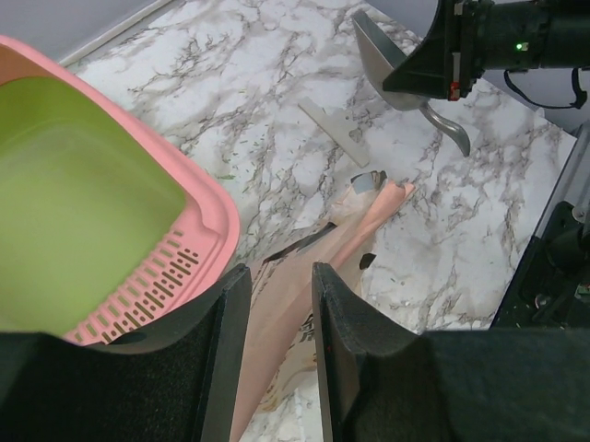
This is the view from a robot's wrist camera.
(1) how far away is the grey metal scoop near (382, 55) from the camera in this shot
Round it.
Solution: 42 cm
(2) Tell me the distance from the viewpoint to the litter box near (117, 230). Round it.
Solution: 45 cm
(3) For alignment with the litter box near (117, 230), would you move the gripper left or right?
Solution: left
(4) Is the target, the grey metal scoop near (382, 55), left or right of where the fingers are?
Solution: right
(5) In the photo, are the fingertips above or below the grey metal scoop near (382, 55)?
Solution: below
